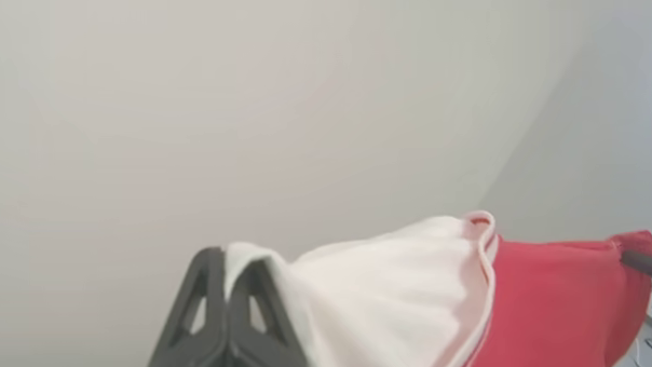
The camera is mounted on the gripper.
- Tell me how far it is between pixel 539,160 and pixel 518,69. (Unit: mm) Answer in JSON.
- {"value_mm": 149}
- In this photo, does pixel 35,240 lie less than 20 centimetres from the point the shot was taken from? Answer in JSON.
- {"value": false}
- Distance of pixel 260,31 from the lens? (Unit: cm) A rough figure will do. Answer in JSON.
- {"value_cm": 39}
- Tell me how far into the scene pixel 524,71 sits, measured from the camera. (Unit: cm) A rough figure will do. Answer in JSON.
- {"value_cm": 59}
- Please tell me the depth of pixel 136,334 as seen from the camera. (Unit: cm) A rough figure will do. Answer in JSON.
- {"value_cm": 47}
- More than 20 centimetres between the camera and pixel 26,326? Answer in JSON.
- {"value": true}
